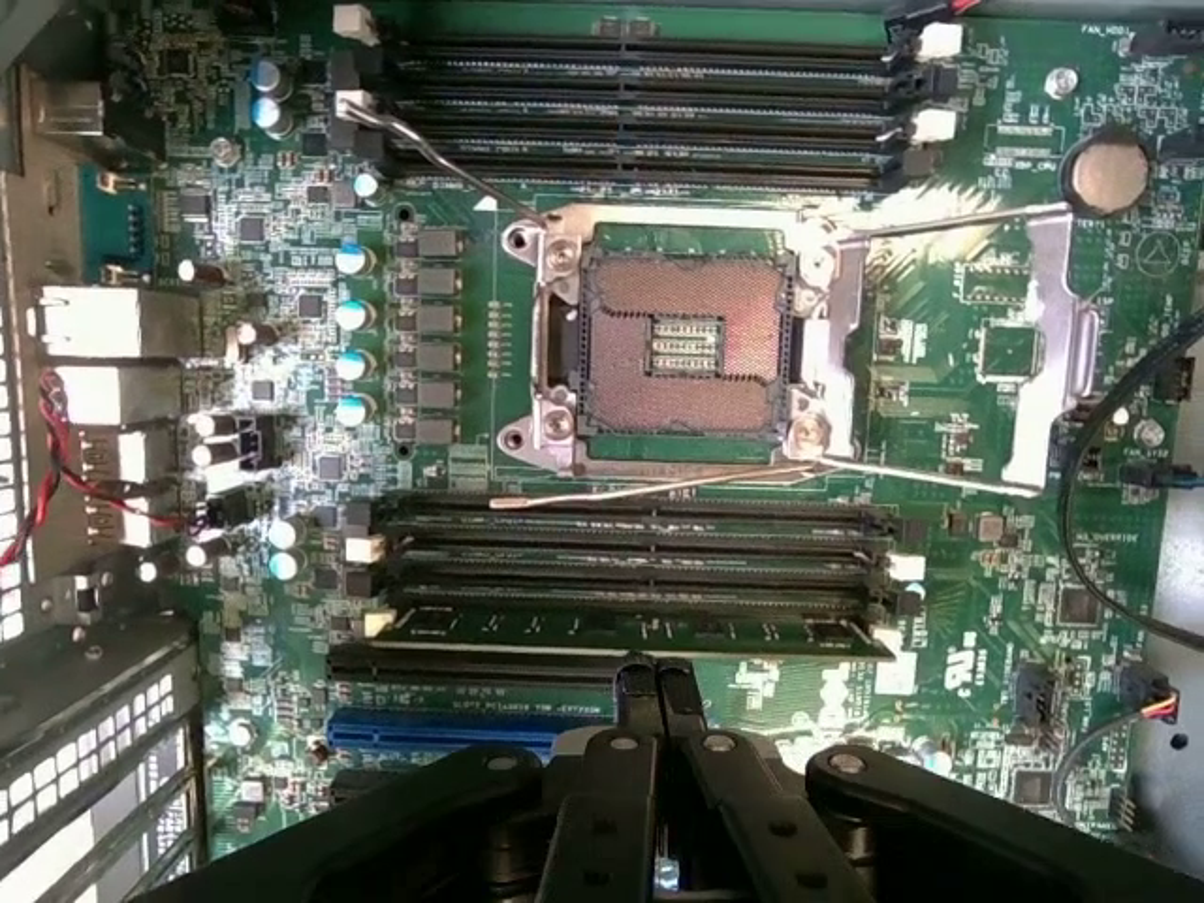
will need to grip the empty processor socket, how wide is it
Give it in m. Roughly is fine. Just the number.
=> 0.06
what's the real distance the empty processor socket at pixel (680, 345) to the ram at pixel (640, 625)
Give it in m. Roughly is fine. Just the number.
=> 0.08
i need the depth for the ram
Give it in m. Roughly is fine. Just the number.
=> 0.21
